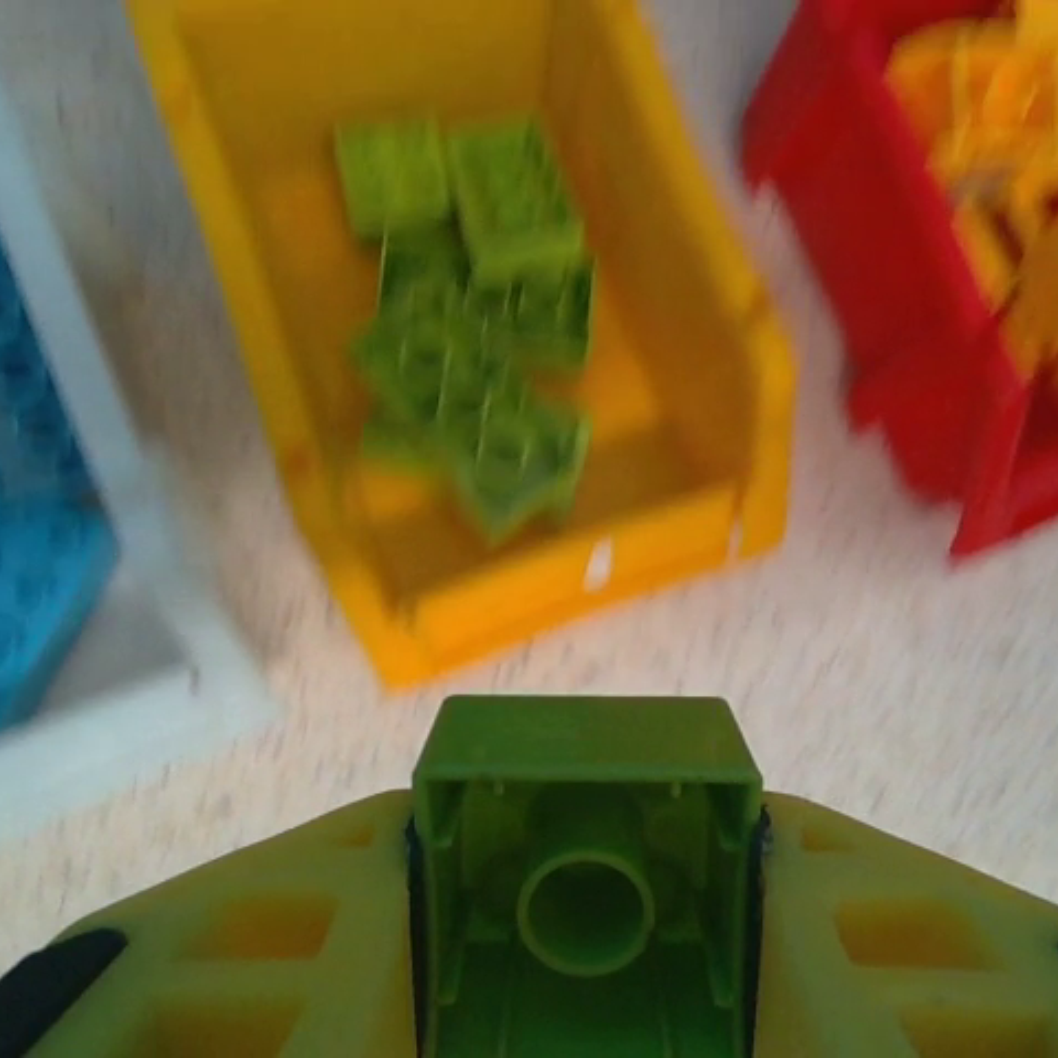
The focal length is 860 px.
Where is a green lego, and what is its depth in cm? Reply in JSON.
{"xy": [585, 763], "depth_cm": 7.9}
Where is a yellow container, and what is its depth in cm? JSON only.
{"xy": [576, 580], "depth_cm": 22.8}
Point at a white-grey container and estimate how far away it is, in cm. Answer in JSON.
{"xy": [135, 708], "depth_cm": 20.5}
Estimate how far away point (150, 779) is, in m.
0.243
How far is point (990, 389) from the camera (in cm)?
21.5
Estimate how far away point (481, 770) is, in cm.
7.7
